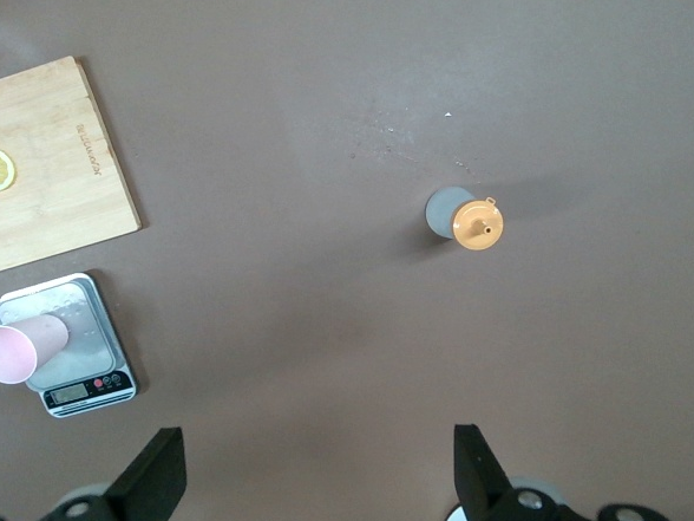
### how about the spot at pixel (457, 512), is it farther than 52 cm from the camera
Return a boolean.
true

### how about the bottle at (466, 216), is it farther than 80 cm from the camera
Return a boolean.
false

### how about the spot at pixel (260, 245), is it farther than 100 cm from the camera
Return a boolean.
false

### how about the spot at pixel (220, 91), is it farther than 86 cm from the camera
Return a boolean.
false

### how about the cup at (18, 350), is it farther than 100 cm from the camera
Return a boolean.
false

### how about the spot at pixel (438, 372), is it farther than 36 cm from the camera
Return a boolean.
true

